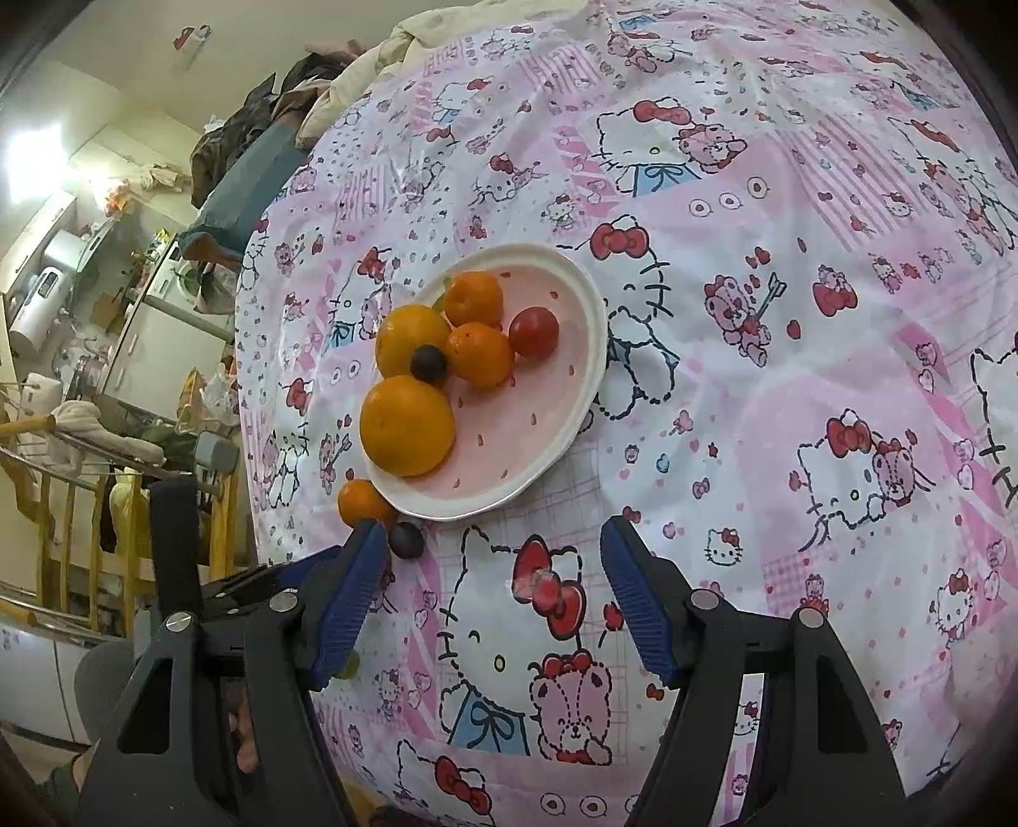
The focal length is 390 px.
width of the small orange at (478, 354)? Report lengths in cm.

Around 4.5 cm, I'd say.

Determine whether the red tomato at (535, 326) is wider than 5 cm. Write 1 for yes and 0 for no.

0

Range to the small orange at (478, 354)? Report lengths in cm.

The depth is 23.4 cm.

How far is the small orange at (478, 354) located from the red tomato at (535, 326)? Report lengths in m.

Just about 0.038 m.

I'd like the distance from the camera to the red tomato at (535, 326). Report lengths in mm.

The camera is 230 mm from the red tomato at (535, 326).

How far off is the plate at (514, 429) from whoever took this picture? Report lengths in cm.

Close to 24.2 cm.

